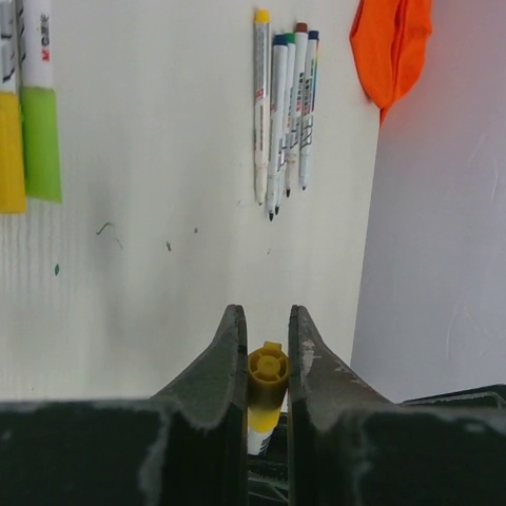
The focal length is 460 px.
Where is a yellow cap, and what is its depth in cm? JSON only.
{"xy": [4, 200], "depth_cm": 15.3}
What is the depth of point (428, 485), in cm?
3.0
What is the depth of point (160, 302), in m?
0.26
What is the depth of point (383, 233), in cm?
73.9
